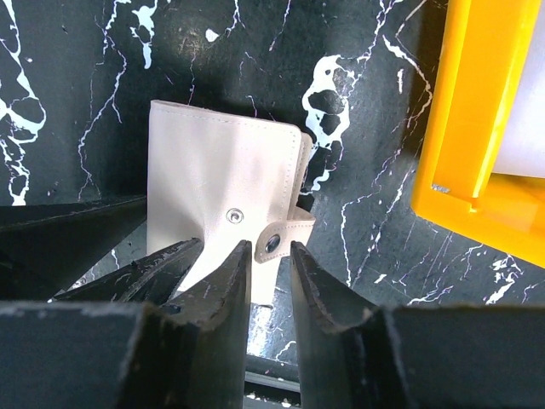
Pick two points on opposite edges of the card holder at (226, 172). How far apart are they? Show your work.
Physical size ≈ 8.8 cm
Opposite edges: (147, 191), (314, 220)
Size in pixels = √((314 - 147)² + (220 - 191)²) = 169 px
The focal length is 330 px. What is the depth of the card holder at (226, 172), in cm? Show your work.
Distance from the camera = focal length × physical size / size in pixels = 330 × 8.8 / 169 = 17.2 cm
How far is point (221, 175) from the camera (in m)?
0.163
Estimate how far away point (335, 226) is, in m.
0.192
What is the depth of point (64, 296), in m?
0.116
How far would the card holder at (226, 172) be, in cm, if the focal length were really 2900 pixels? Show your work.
Distance from the camera = focal length × physical size / size in pixels = 2900 × 8.8 / 169 = 151.0 cm
